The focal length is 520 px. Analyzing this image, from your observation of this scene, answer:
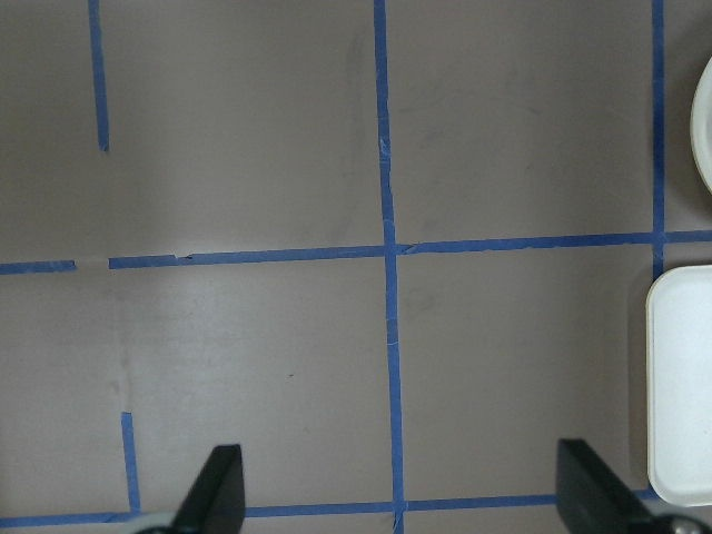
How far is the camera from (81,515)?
0.483 metres

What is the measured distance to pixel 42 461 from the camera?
0.478 m

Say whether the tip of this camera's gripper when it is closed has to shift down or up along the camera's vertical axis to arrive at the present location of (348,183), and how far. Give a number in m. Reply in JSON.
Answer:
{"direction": "up", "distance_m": 0.131}

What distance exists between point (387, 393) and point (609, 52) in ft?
1.165

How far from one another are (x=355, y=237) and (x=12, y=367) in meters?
0.333

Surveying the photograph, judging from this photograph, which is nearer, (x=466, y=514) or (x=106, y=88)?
(x=106, y=88)

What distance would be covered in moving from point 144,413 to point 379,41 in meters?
0.392

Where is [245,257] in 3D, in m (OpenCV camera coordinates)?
(-0.100, -0.008, 0.460)

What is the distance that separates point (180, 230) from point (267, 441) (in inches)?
8.14

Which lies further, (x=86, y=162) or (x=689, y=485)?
(x=689, y=485)

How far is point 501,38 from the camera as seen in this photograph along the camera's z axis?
0.442 meters

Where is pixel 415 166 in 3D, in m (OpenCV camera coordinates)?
(0.050, -0.088, 0.452)

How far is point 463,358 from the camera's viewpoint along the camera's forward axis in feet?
1.541

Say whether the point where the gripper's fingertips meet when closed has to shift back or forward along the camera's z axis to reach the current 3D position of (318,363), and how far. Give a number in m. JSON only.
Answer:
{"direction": "forward", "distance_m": 0.310}

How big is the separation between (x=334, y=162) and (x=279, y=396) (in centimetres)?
21.6

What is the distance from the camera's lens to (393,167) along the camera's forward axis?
45.3cm

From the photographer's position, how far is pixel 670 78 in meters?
0.445

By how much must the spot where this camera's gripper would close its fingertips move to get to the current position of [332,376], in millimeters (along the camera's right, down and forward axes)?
(-36, 42, 311)

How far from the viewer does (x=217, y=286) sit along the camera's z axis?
0.462m

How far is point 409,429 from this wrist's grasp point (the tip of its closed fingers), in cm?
33.1

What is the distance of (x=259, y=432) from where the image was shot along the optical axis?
0.476 metres

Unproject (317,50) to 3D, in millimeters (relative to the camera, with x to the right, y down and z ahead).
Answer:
(-35, -185, 442)

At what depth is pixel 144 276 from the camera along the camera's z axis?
46.1 cm

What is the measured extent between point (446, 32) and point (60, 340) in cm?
43.6
